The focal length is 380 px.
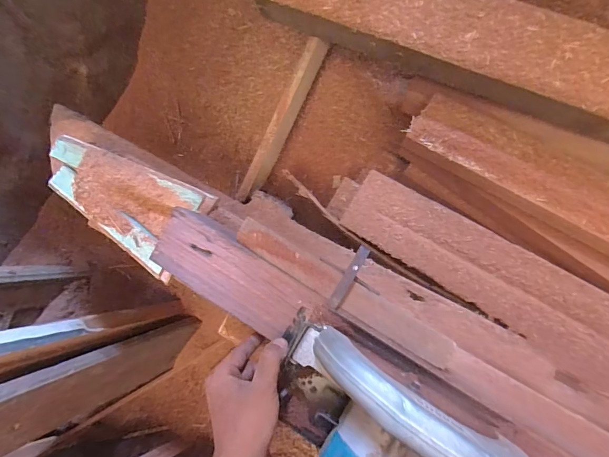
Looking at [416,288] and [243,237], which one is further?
[416,288]

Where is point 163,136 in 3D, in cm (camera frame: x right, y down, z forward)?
(-45.3, -29.6, 122.7)

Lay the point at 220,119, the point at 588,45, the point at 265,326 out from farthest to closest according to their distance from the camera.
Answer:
the point at 220,119
the point at 588,45
the point at 265,326

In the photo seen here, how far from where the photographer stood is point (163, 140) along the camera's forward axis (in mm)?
1220

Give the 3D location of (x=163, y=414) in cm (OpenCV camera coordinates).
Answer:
(-41.1, 54.0, 111.4)

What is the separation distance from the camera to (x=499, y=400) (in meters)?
0.50

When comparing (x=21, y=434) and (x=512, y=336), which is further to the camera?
(x=21, y=434)

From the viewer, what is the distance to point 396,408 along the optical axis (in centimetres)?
28.1

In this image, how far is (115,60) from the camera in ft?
3.71

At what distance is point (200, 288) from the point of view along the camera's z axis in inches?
18.02

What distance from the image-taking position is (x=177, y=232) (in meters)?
0.46

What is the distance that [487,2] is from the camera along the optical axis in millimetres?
557

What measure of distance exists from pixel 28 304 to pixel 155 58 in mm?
809

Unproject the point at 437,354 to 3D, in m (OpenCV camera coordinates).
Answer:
(0.143, 0.135, 0.411)

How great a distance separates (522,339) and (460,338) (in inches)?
3.93

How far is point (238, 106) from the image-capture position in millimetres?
1088

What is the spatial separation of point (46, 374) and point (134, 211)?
1.052 feet

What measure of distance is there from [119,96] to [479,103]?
1.02m

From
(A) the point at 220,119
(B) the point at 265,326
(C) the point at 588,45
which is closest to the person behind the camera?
(B) the point at 265,326

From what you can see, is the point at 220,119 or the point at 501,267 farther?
the point at 220,119

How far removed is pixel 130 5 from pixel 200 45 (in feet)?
0.72

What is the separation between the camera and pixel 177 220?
463 millimetres

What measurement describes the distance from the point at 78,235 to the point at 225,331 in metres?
0.72
